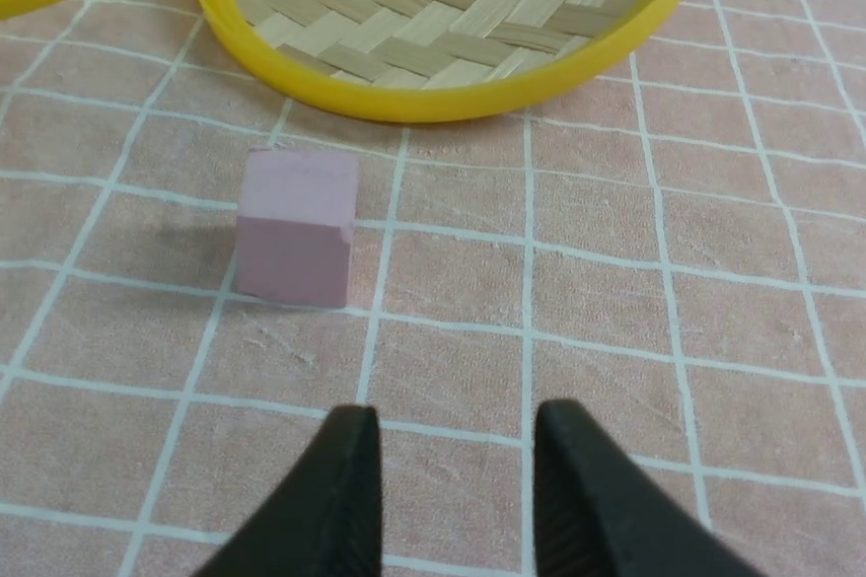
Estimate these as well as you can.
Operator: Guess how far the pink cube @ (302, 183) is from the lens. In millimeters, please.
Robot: 277
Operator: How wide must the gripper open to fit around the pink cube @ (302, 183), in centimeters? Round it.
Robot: 3
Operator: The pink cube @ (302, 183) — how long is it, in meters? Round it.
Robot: 0.05
